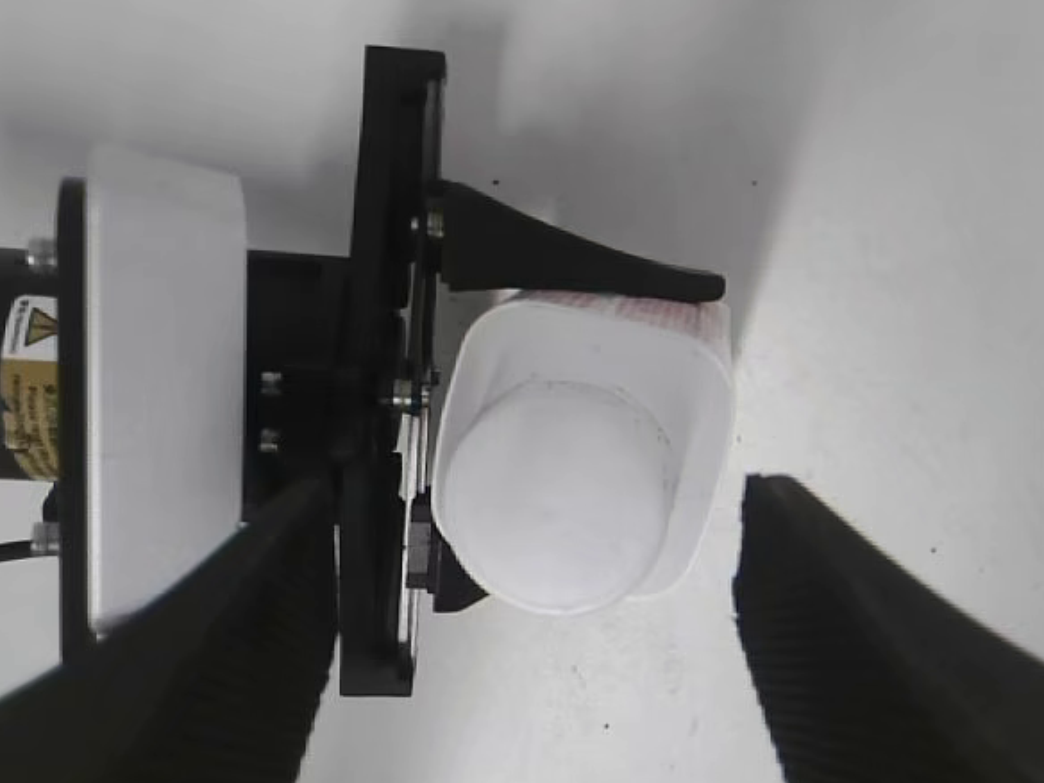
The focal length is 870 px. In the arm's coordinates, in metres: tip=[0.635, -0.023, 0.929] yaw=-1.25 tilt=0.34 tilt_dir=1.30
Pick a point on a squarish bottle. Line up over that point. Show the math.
Squarish bottle: at (678, 367)
Where the gripper would land: (579, 477)
Gap right in the picture ≈ 0.013 m
Gap up in the picture ≈ 0.013 m
Picture right, in the arm's axes = (cos(yaw), sin(yaw)) = (cos(-1.25), sin(-1.25)) = (0.315, -0.949)
Picture up, in the arm's axes = (-sin(yaw), cos(yaw)) = (0.949, 0.315)
Move = gap right × picture right + gap up × picture up = 0.013 × (0.315, -0.949) + 0.013 × (0.949, 0.315) = (0.016, -0.008) m
New position = tip + move = (0.635, -0.023) + (0.016, -0.008) = (0.651, -0.031) m
Distance to move = √(0.016² + (-0.008)²) = 0.018 m
Lined up before moving (within 0.02 m)? 0.018 < 0.02, so yes
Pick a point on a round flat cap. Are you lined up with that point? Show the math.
Round flat cap: at (562, 474)
Where the gripper would land: (579, 477)
Gap right in the picture ≈ -0.003 m
Gap up in the picture ≈ 0.000 m
Picture right, in the arm's axes = (cos(yaw), sin(yaw)) = (cos(-1.25), sin(-1.25)) = (0.315, -0.949)
Picture up, in the arm's axes = (-sin(yaw), cos(yaw)) = (0.949, 0.315)
Move = gap right × picture right + gap up × picture up = -0.003 × (0.315, -0.949) + 0.000 × (0.949, 0.315) = (-0.001, 0.003) m
New position = tip + move = (0.635, -0.023) + (-0.001, 0.003) = (0.634, -0.020) m
Distance to move = √((-0.001)² + 0.003²) = 0.003 m
Lined up (within 0.02 m)? 0.003 < 0.02, so yes
